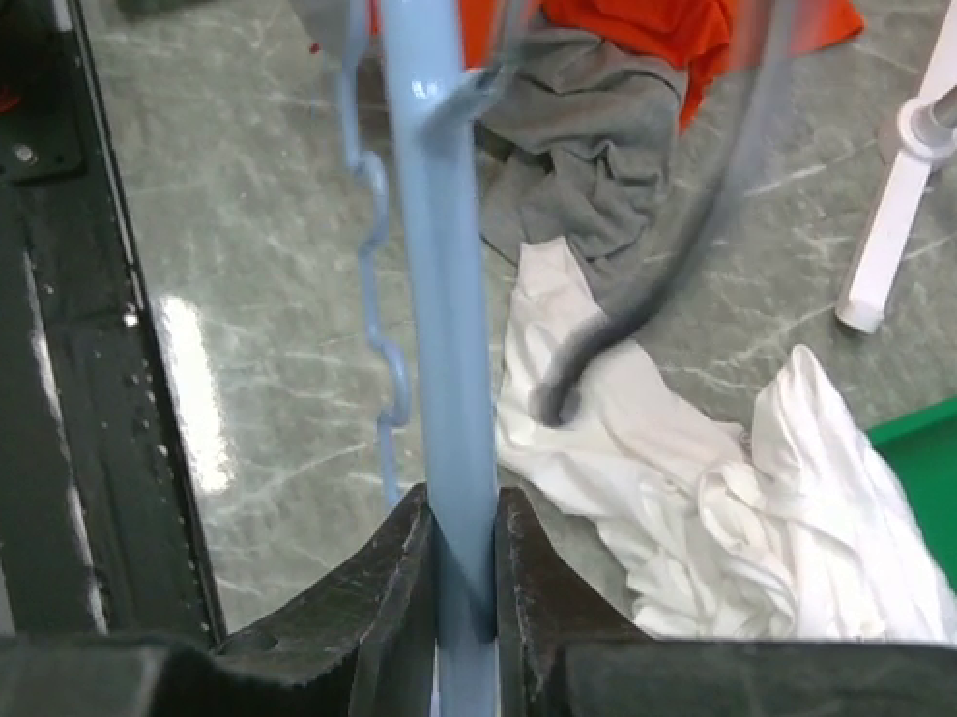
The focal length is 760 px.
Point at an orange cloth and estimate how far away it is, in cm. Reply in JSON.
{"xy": [660, 2], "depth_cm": 56.3}
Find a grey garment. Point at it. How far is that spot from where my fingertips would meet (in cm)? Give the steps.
Where the fingertips would meet: at (468, 504), depth ≈ 14.9 cm
Grey garment: at (586, 114), depth ≈ 54.4 cm
Forward = object depth − fingertip depth = 54.4 − 14.9 = 39.5 cm
Right of the fingertips ≈ 7.0 cm
Down from the fingertips ≈ -23.1 cm
Total distance = √(forward² + right² + down²) = √(39.5² + 7.0² + (-23.1)²) = 46.3 cm
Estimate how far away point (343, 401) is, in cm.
53.7
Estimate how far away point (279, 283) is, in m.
0.548
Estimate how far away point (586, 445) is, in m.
0.516
